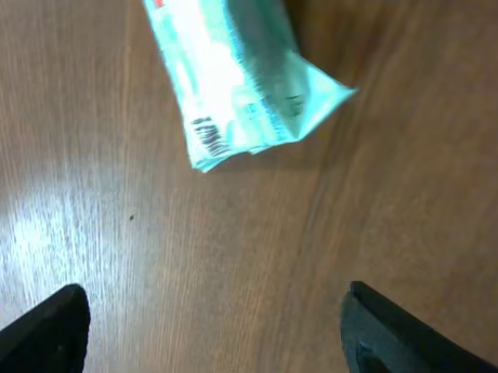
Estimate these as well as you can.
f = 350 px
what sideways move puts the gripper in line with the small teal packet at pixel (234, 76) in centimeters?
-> Right by 0.5 cm.
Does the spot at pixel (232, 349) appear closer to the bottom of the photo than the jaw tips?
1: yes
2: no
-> 1
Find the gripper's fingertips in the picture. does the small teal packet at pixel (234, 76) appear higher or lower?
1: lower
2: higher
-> 2
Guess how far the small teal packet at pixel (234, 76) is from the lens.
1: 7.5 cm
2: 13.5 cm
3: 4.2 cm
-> 2
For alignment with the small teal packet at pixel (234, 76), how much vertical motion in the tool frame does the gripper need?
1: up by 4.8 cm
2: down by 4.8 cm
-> 1
